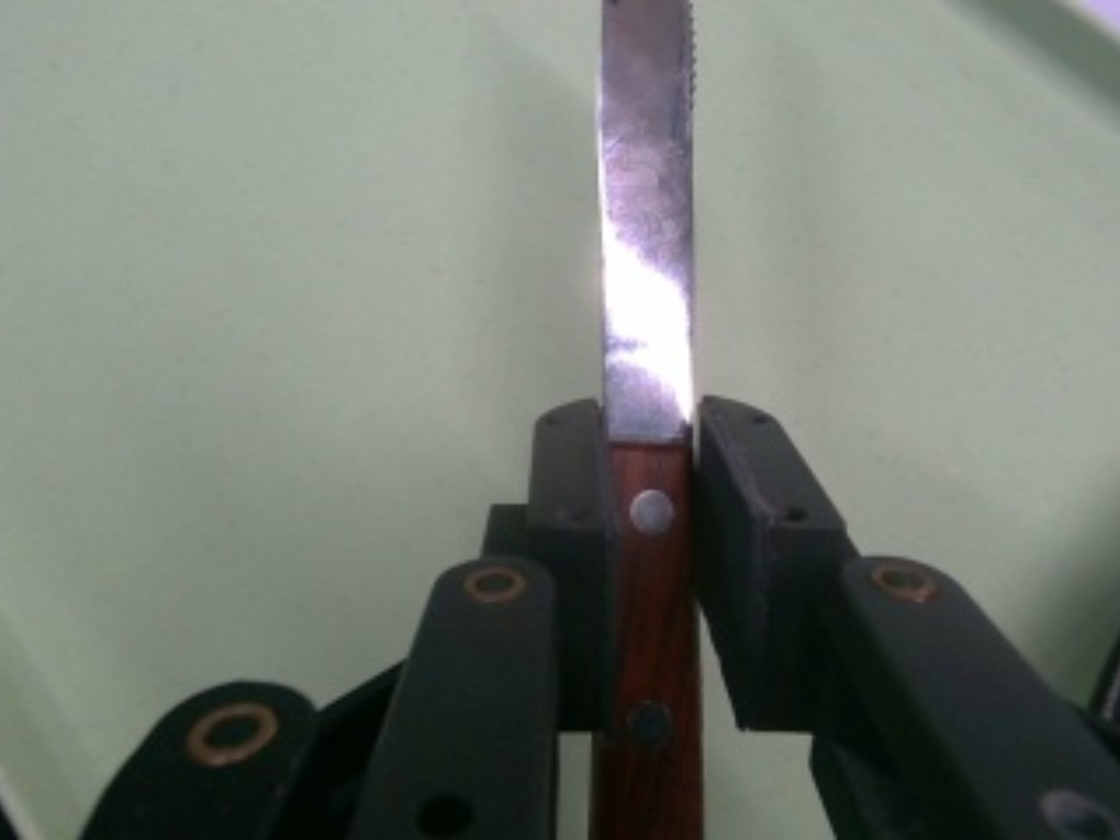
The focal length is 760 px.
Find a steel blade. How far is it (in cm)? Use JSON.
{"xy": [645, 89], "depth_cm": 9.5}
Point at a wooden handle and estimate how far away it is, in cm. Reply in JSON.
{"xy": [645, 754], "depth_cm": 8.8}
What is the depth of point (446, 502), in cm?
15.8
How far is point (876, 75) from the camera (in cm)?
17.7
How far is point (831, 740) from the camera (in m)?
0.073
